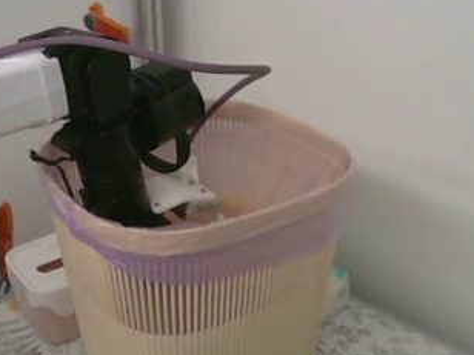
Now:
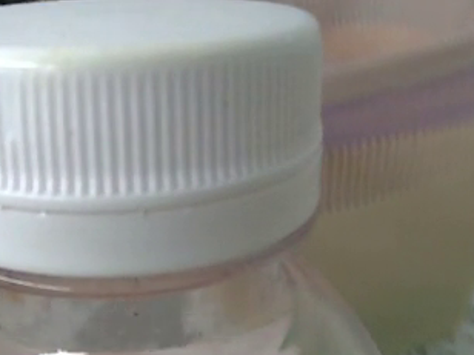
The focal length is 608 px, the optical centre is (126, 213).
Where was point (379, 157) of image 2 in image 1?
[232, 289]
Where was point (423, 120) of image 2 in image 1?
[259, 262]
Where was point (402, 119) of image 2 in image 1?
[246, 261]
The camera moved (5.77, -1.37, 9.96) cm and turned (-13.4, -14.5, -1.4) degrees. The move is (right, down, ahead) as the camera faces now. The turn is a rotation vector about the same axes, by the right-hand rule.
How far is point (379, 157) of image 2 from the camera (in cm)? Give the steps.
In image 1: (232, 289)
Lens distortion: small
Without the rotation = (232, 289) rotated by (13.4, 14.5, 1.4) degrees = (402, 151)
Shift in x = 402 - 379 = 23 px
Pixels from centre = 402 - 126 = 276 px
Depth = (focal length * move right - pixels from centre * move ahead) / shift = (608 * 5.77 - 276 * 9.96) / 23 = (3508.16 - 2748.96) / 23 = 759.2 / 23 = 33.0 cm
